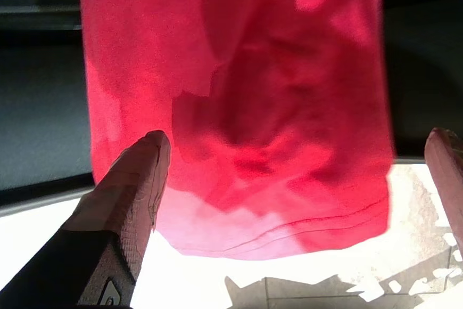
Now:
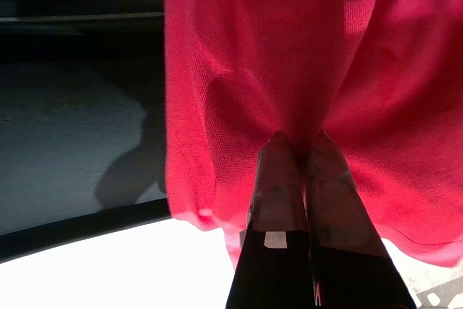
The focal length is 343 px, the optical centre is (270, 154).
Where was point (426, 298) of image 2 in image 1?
[388, 285]
